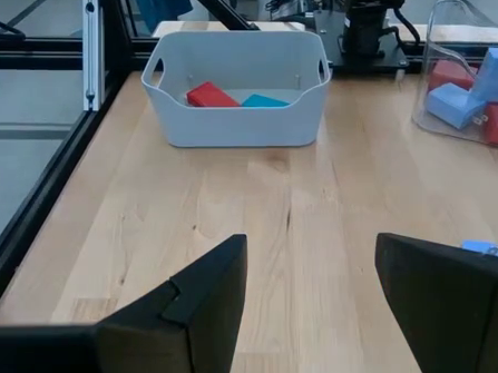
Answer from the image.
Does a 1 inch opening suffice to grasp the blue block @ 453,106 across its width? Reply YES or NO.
NO

